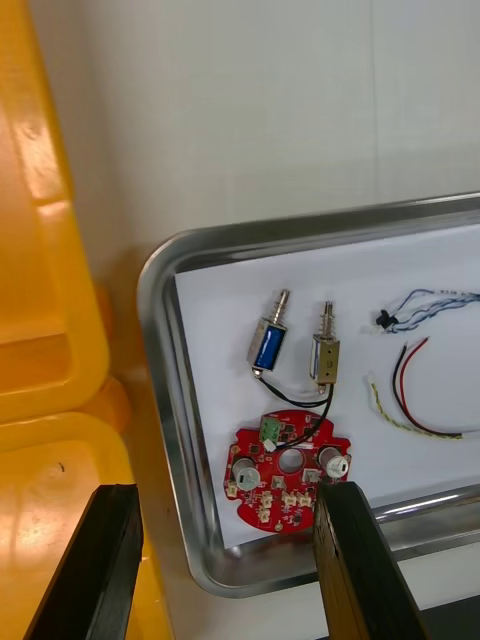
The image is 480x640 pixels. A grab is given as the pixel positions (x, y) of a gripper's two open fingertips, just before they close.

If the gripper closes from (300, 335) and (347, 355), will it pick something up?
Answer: Yes

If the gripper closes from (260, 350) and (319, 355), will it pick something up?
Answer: No

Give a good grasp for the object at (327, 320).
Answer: [[296, 342], [347, 345]]

